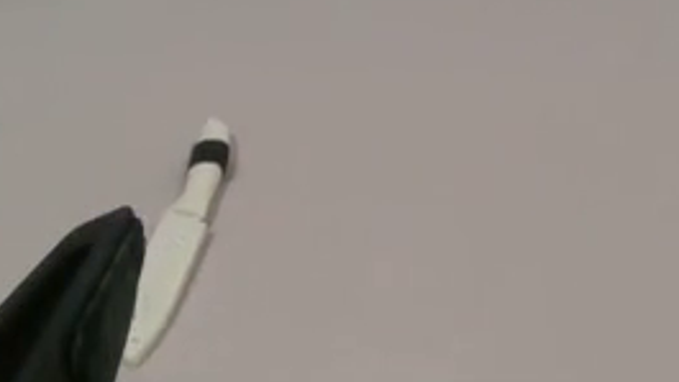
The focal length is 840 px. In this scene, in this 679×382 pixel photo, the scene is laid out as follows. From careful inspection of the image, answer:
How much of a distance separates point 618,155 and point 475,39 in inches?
6.75

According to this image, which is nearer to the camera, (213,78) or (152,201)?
(152,201)

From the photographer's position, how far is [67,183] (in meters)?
0.52

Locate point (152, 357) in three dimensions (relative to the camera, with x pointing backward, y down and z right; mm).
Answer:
(-402, 80, -88)

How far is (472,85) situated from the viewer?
580mm

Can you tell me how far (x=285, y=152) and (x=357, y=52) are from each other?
0.438 ft

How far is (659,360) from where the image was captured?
374mm

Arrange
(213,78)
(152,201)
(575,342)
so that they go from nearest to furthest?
(575,342) < (152,201) < (213,78)

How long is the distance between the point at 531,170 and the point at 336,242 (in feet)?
0.43

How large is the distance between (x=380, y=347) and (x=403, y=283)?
46mm

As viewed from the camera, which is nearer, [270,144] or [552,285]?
[552,285]

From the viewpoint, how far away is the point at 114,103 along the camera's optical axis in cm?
58.9

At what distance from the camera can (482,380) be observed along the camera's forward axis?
0.38 m

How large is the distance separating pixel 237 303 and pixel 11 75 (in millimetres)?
307

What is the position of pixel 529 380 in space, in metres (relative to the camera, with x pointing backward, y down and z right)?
(-0.373, 0.087, 0.087)

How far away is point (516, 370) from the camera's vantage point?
0.38 m

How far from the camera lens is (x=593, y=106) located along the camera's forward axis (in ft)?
1.81

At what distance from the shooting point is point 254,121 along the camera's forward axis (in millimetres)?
560

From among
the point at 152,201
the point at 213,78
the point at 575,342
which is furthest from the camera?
the point at 213,78

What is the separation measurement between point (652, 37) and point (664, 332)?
0.31 metres

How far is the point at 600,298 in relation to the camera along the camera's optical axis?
1.343 feet

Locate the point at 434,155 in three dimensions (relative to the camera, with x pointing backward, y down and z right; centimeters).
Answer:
(-51.9, -2.1, 5.9)
